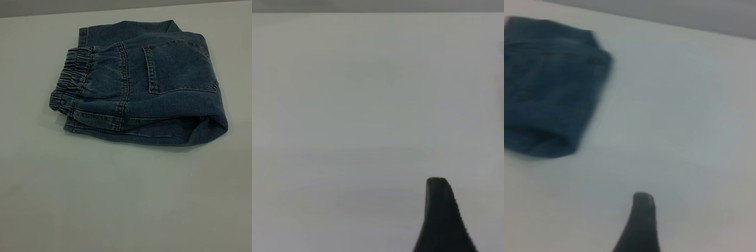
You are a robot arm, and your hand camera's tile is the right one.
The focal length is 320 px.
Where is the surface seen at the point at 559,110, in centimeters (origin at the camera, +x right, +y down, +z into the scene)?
(-11.8, -2.5, 52.8)

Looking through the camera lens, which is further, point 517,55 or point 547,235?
point 517,55

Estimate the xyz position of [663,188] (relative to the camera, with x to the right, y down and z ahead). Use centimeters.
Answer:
(5.1, 9.4, 48.5)

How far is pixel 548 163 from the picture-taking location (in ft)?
1.62

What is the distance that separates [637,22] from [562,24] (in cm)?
17.7

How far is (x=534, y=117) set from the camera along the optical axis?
0.52m

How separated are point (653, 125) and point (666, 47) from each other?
0.716 feet

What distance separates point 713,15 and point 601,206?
0.55 metres

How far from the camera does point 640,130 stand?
549mm

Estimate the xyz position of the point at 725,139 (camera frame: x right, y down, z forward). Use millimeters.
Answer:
(160, 24, 549)

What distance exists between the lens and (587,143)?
1.717 ft

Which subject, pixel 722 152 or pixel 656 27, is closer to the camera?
pixel 722 152

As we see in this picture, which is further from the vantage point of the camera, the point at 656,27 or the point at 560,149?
the point at 656,27

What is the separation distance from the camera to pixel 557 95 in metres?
0.55

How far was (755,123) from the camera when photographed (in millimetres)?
577

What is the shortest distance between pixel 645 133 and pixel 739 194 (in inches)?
6.81

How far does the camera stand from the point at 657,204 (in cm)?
46.8

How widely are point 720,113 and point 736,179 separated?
13.2 centimetres

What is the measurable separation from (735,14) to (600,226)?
0.59 m

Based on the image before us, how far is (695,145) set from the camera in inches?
21.16

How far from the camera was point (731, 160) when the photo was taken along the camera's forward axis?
524 mm
